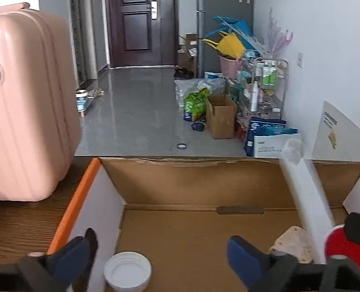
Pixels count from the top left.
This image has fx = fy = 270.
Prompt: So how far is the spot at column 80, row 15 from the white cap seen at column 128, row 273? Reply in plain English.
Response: The distance is about 3.85 meters.

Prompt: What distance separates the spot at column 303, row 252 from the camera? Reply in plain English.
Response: 0.21 meters, roughly.

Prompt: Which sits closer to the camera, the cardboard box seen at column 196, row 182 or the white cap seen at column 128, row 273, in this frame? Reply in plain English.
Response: The white cap, I think.

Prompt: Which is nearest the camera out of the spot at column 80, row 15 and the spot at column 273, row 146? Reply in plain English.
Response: the spot at column 273, row 146

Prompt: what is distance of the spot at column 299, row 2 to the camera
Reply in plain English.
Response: Around 1.46 meters.

